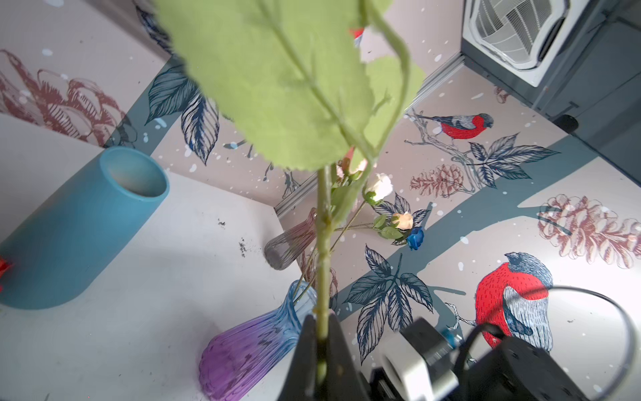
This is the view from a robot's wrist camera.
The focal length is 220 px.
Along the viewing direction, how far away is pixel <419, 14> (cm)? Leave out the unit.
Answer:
66.5
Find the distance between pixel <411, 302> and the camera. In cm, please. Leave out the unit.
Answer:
74.7
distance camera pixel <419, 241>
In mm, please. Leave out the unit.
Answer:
653
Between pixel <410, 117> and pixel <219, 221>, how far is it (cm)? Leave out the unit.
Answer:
78.8
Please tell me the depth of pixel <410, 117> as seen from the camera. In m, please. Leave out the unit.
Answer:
0.902
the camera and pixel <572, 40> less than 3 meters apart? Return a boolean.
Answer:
true
